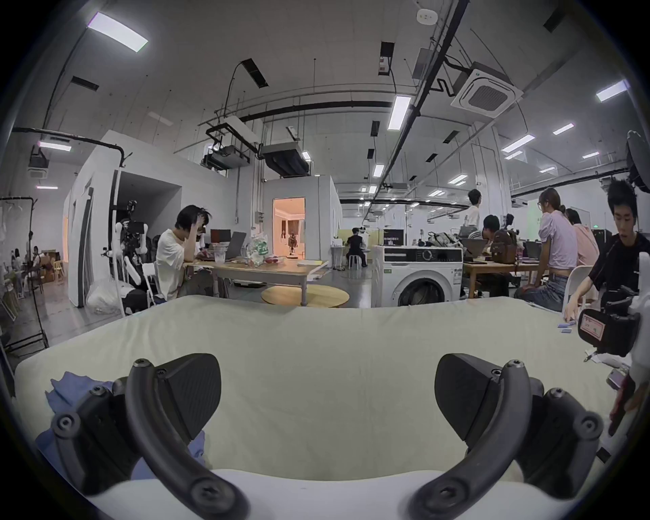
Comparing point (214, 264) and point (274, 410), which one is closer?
point (274, 410)

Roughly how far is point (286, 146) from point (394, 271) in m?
4.822

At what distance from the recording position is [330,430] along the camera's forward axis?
23.3 centimetres

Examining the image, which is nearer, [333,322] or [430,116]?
[333,322]

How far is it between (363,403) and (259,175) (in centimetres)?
681.6

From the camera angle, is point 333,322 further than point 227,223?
No

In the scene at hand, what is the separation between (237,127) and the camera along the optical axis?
3.198m

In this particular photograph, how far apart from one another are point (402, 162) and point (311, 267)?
28.405ft

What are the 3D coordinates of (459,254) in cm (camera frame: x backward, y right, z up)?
(-112.0, 91.9, 4.0)

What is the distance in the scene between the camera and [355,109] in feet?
16.297

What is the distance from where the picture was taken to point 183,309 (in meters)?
0.724

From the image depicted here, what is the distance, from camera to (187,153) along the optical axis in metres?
4.636

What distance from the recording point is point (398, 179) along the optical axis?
7.792 meters

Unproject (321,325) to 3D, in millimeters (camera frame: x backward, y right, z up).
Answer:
(-700, -15, -243)

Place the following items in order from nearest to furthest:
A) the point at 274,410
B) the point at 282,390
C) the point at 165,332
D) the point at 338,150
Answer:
the point at 274,410
the point at 282,390
the point at 165,332
the point at 338,150

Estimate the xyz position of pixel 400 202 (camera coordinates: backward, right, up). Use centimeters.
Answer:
(-741.7, 311.2, 242.5)

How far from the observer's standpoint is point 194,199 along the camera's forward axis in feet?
13.570

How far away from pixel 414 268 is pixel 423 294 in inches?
8.48

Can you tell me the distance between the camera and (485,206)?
189.19 inches

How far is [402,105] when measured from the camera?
103.39 inches

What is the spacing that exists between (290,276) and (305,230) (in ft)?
17.151

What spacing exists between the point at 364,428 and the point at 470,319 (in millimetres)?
674

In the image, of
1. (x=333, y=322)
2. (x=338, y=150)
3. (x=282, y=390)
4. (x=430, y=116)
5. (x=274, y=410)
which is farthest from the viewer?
(x=338, y=150)
